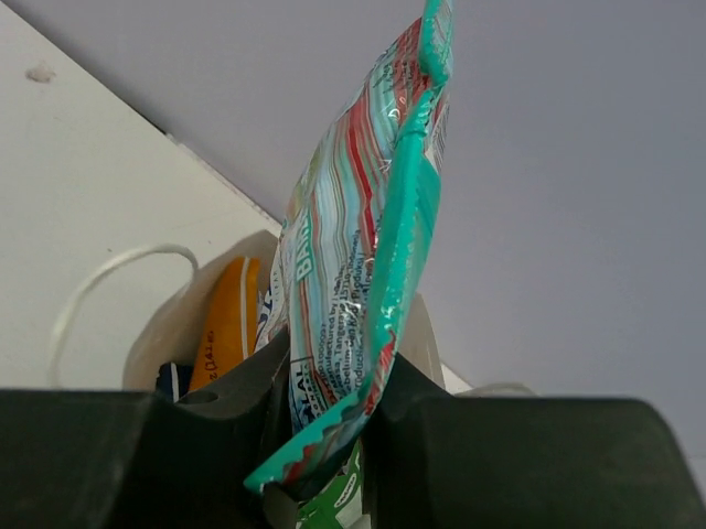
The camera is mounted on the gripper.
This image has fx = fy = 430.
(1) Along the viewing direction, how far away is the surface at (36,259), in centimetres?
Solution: 45.7 centimetres
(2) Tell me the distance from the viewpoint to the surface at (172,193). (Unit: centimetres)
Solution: 55.3 centimetres
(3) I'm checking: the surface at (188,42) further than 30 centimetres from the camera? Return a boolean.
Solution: True
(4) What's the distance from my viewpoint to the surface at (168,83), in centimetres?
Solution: 53.2 centimetres
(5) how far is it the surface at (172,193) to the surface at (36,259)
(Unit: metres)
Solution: 0.168 metres
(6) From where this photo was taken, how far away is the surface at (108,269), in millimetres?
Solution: 478 millimetres
